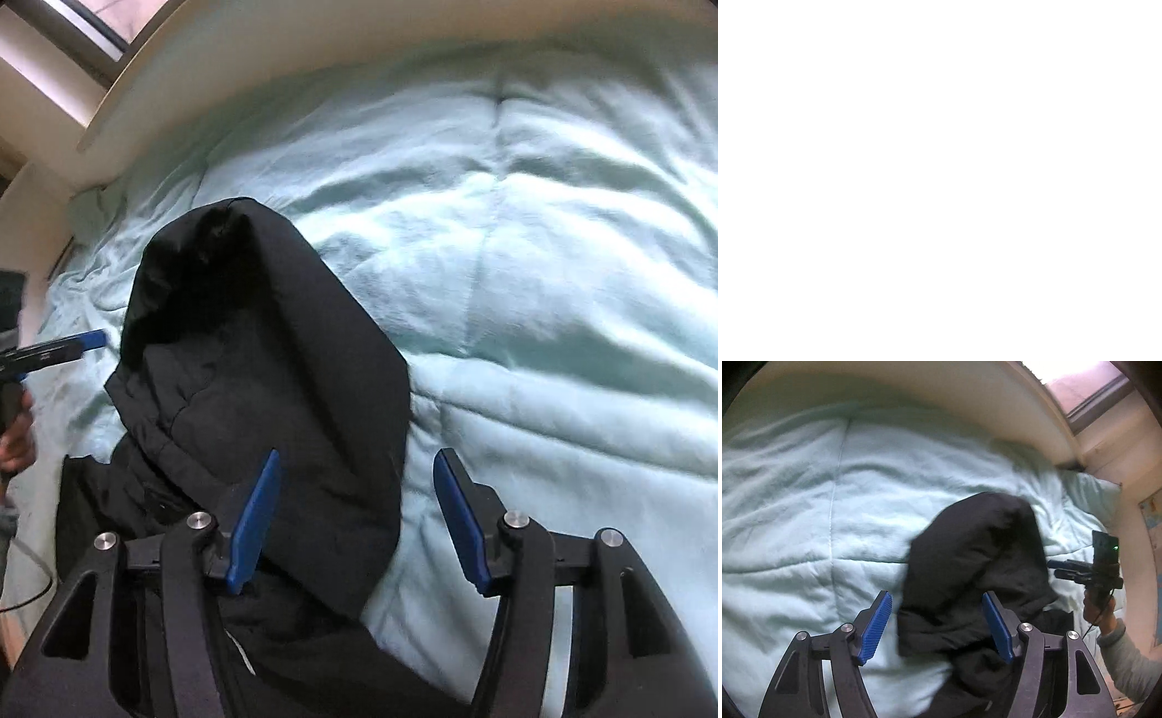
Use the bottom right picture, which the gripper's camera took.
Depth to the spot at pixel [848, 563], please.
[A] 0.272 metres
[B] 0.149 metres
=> [B] 0.149 metres
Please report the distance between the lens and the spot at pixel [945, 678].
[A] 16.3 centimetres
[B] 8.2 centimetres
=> [A] 16.3 centimetres
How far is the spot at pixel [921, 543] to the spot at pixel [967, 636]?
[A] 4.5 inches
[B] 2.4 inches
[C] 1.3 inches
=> [A] 4.5 inches
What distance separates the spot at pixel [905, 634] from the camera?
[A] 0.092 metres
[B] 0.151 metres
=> [B] 0.151 metres
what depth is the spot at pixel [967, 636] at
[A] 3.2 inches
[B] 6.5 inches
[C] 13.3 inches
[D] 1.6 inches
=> [B] 6.5 inches
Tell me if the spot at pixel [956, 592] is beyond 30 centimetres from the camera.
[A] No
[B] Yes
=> [A] No
